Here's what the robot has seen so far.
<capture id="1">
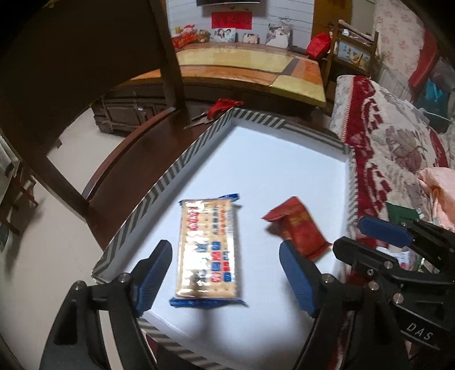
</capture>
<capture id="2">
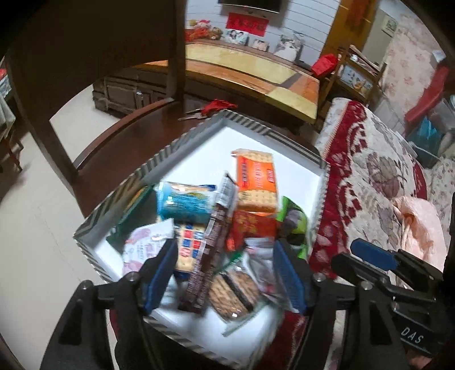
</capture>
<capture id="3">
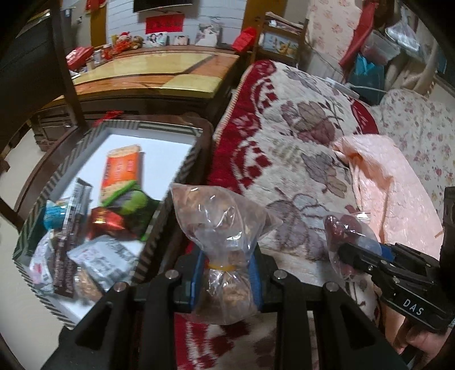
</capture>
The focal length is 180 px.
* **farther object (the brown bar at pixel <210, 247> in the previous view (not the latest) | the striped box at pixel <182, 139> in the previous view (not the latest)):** the striped box
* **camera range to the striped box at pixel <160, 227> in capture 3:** 18.5 cm
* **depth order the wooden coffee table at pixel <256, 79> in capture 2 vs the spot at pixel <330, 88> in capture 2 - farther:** the spot at pixel <330, 88> in capture 2
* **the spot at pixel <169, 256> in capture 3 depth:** 18.8 cm
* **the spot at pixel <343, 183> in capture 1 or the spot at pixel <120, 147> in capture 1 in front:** the spot at pixel <343, 183> in capture 1
